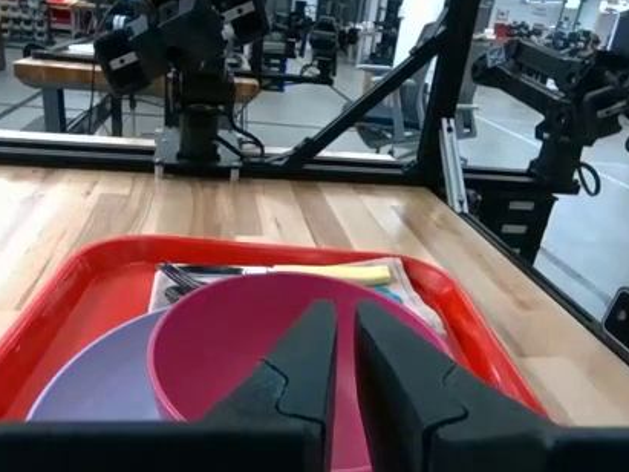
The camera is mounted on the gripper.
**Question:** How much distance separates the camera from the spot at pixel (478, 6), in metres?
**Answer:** 0.687 m.

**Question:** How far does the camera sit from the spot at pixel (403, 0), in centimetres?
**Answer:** 434.9 cm, roughly.

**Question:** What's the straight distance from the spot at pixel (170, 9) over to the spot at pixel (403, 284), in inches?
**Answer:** About 14.1 in.

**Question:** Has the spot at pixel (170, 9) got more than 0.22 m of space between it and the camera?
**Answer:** yep

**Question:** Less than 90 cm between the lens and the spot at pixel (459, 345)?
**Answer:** yep

